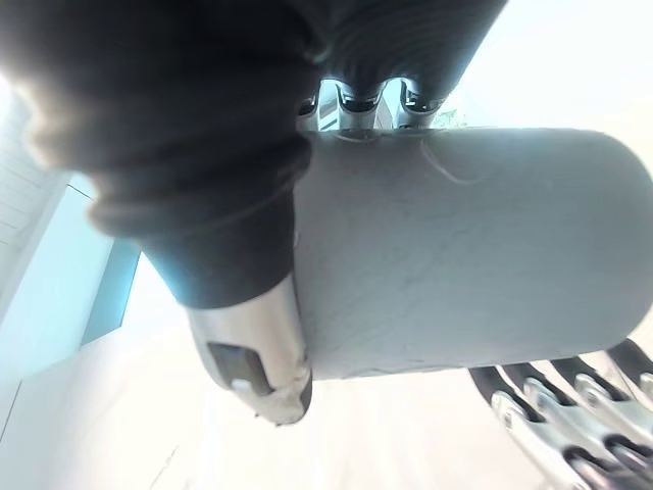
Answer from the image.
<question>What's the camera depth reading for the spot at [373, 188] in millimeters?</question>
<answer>Approximately 82 millimeters.</answer>
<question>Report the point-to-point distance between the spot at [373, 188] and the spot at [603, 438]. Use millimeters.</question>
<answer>Approximately 206 millimeters.</answer>
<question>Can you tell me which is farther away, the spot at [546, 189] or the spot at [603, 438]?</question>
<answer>The spot at [603, 438].</answer>
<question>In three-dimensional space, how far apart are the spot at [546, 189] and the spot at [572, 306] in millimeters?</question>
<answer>Approximately 36 millimeters.</answer>
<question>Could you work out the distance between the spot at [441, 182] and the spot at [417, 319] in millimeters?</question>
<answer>Approximately 38 millimeters.</answer>
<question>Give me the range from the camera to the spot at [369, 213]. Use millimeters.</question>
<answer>Approximately 82 millimeters.</answer>
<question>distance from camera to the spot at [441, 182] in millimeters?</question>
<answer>Approximately 84 millimeters.</answer>
